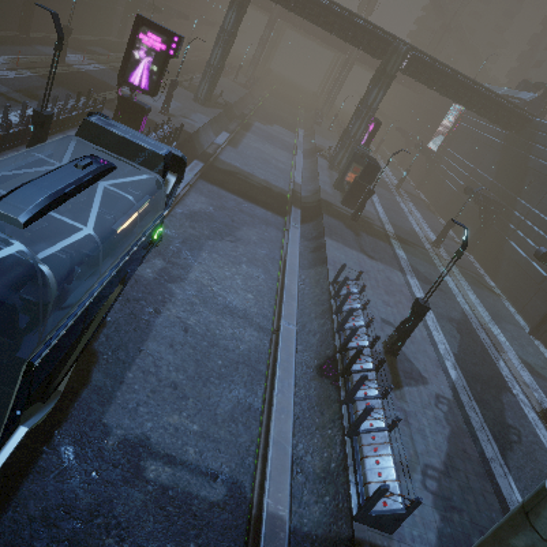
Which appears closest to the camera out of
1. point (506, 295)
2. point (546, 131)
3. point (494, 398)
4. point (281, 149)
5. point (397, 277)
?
point (494, 398)

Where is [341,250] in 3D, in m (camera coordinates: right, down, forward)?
(3.79, -1.37, 23.90)

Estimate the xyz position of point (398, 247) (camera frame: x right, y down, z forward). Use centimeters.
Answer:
(851, -185, 2918)

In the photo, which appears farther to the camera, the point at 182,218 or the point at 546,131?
the point at 546,131

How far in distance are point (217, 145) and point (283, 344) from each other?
67.3 ft

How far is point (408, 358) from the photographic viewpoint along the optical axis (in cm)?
1737

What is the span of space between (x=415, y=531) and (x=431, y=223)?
3376cm

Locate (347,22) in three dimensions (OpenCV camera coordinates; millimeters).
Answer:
(5950, -20278, 33603)

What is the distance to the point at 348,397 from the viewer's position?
13109 millimetres

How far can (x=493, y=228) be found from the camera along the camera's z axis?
1386 inches

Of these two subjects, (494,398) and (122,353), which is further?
(494,398)

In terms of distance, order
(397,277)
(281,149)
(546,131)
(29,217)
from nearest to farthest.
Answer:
(29,217) < (397,277) < (546,131) < (281,149)

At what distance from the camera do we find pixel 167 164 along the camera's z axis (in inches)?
410

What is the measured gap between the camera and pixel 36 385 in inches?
255

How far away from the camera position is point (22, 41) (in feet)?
96.9

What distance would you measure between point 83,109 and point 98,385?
51.4 feet

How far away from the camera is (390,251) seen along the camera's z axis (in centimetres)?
2763

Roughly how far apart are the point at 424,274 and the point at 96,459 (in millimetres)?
21868

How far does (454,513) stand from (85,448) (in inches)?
369

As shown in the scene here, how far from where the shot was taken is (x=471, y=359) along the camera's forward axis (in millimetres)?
19833

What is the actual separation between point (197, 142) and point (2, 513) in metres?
26.1

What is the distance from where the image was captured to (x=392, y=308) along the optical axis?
20.5 metres

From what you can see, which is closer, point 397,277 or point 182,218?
point 182,218
